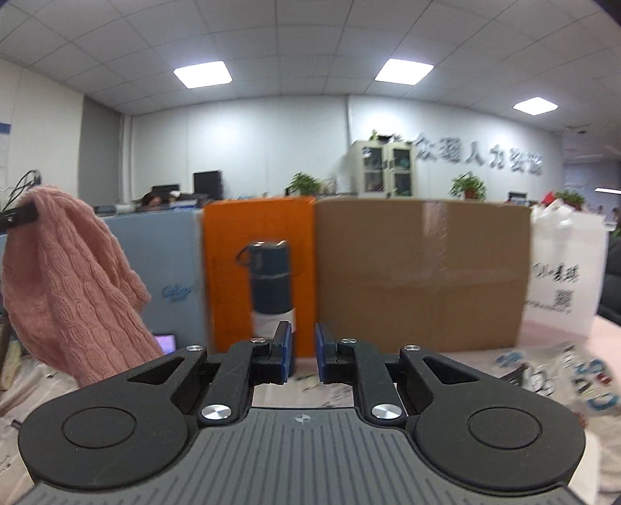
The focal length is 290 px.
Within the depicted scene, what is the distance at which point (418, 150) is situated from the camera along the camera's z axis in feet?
12.59

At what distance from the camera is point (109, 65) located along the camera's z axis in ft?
6.58

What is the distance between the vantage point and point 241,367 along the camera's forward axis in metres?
0.08

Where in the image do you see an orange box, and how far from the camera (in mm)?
(233, 233), 497 mm

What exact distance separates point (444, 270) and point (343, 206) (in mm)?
209

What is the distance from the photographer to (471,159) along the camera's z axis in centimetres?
384.5

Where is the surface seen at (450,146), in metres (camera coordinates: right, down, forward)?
(2.331, -1.742, 3.814)

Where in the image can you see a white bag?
(563,280)

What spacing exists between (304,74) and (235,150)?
4.783ft

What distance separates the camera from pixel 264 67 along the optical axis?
9.217 feet

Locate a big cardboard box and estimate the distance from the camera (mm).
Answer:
[423, 272], 466 mm

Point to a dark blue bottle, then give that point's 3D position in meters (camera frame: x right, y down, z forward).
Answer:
(271, 288), at (-0.043, 0.043, 0.420)

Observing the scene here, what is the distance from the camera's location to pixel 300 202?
1.563 feet

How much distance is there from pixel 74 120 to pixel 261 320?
3730 mm

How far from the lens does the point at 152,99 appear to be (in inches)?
126.75

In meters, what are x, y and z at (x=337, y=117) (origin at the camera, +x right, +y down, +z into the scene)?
(0.534, -2.046, 3.816)

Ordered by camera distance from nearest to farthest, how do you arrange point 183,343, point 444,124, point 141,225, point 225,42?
point 141,225 < point 183,343 < point 225,42 < point 444,124

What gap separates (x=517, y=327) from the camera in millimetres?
445

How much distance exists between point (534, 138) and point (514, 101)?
1.35m

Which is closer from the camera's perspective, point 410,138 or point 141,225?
point 141,225

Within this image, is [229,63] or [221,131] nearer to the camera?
[229,63]
